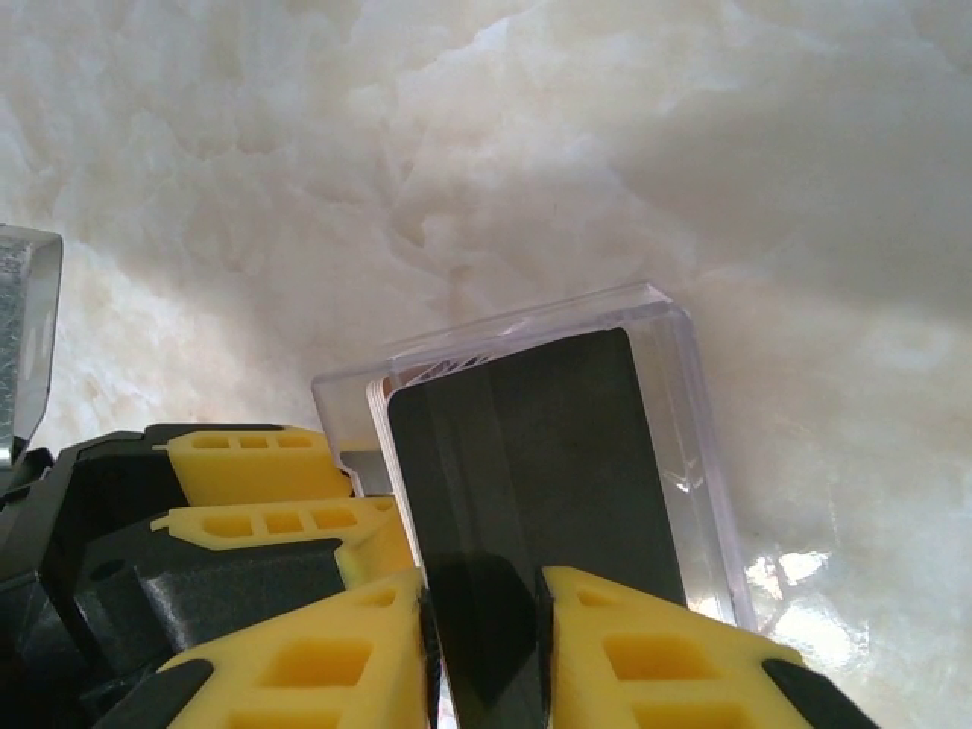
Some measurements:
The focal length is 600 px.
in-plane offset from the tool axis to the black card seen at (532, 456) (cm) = 0.7 to the right, 1.5 up
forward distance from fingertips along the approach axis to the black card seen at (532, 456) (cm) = 1.7
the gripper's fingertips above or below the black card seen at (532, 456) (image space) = below
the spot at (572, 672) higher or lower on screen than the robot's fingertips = lower
